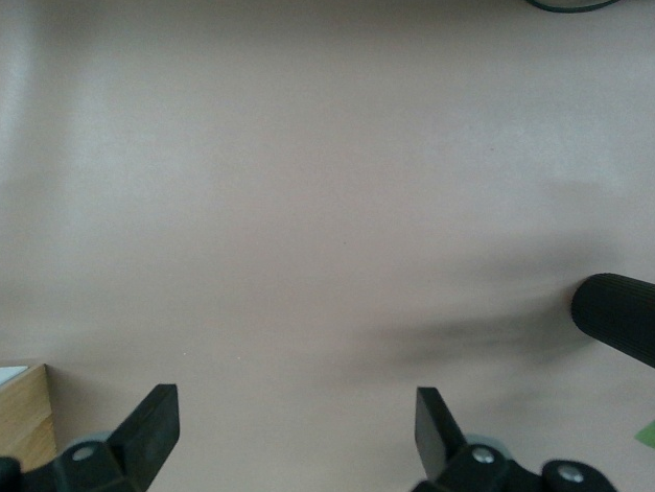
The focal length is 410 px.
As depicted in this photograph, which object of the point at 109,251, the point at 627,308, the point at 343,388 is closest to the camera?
the point at 627,308

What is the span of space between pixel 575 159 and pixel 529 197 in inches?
3.22

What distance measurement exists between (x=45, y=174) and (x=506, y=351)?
67.7 cm

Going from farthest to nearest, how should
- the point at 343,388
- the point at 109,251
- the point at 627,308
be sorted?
the point at 343,388, the point at 109,251, the point at 627,308

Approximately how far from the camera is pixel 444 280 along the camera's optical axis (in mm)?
565

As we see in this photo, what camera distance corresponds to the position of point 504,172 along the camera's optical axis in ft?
1.805

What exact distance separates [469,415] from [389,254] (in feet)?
0.893

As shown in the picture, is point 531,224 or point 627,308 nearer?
point 627,308

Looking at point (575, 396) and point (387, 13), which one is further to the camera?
point (575, 396)

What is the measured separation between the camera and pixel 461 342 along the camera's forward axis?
57.8 cm

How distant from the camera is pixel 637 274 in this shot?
57.8cm

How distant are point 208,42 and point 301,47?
0.118 metres

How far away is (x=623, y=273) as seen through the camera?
1.893 ft

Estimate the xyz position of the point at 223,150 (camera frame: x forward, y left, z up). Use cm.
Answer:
(53.0, 13.7, 12.4)

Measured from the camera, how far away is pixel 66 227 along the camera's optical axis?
1.747 feet

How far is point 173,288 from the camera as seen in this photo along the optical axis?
54.9cm

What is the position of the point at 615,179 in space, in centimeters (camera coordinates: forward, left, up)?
(55.9, -40.2, 9.3)

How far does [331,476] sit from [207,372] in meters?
0.243

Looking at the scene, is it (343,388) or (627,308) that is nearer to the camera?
(627,308)

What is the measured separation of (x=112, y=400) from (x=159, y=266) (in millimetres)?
206

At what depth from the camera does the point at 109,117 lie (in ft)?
1.699

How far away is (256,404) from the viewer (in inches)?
22.68

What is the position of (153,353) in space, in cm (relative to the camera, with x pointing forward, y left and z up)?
(56.0, 24.3, -15.0)
